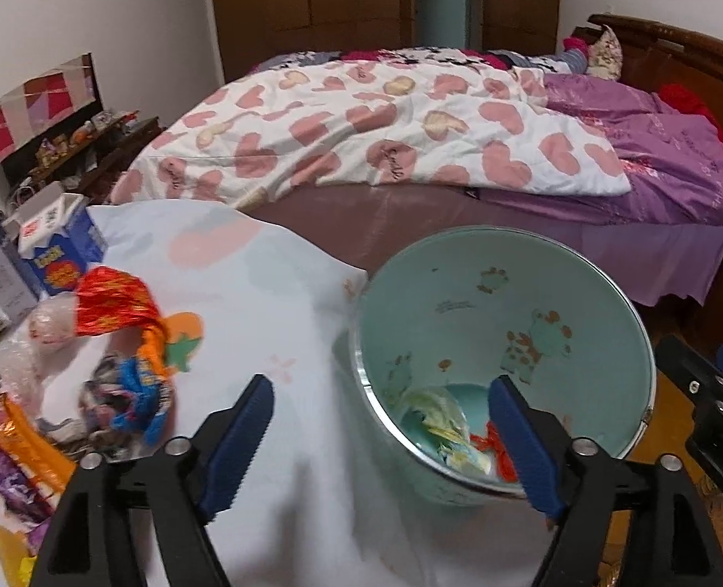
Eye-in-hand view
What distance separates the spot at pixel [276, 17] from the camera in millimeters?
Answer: Approx. 2285 millimeters
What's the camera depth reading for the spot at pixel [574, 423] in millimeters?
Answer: Approx. 251 millimeters
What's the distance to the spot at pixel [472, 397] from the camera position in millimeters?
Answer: Approx. 397 millimeters
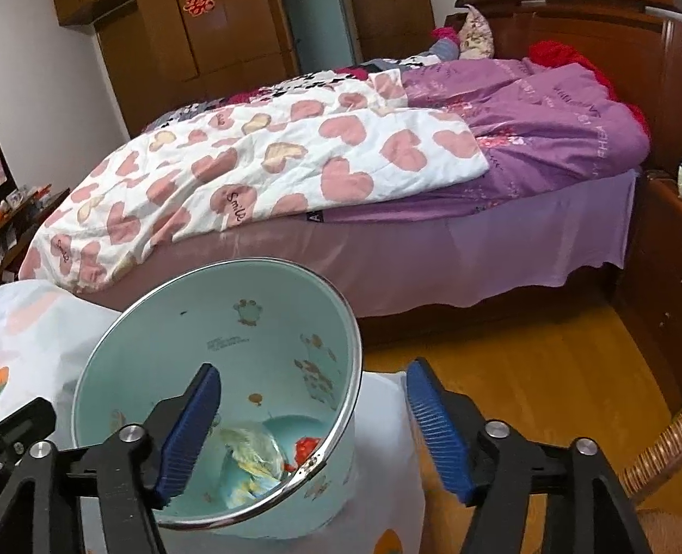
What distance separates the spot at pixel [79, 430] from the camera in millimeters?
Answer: Approx. 161 millimeters
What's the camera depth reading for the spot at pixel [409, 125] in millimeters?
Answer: Approx. 709 millimeters
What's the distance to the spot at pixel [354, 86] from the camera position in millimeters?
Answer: Approx. 1031 millimeters
